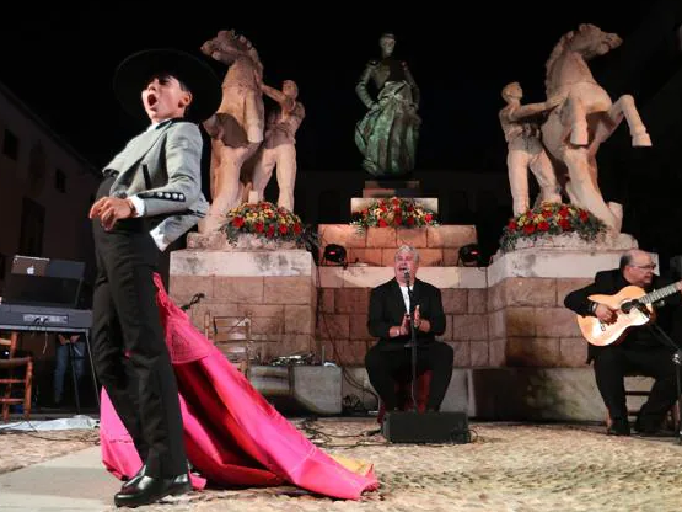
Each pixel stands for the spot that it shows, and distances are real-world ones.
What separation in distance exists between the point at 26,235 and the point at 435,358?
15991mm

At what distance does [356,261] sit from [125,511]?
793 centimetres

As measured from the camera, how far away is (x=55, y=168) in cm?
2123

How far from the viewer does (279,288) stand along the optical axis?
8.95 m

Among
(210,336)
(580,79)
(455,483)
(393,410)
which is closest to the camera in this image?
(455,483)

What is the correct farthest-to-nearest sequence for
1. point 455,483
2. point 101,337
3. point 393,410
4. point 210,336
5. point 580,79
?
point 580,79 > point 210,336 > point 393,410 > point 455,483 > point 101,337

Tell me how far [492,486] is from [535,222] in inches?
238

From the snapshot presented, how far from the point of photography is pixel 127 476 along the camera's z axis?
3.01 m

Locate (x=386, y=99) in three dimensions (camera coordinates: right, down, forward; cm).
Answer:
(68, -237, 1128)

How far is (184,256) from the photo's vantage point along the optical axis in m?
8.97

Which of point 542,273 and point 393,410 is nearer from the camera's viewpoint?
point 393,410

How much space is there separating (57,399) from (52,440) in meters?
4.49

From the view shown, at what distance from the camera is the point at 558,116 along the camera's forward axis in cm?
966

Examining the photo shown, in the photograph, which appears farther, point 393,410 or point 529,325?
point 529,325

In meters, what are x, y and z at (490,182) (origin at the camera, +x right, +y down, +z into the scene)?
(7.42, -3.63, 37.39)

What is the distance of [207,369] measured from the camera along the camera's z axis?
299cm

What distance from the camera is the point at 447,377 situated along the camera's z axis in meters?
6.25

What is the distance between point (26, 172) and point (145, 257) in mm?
18410

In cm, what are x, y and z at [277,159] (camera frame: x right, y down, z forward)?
(-88, -133, 1017)

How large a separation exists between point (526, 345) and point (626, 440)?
2945 mm

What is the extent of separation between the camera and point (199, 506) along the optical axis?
2.75 meters

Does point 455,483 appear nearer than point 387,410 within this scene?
Yes

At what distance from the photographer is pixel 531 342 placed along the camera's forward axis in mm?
8725
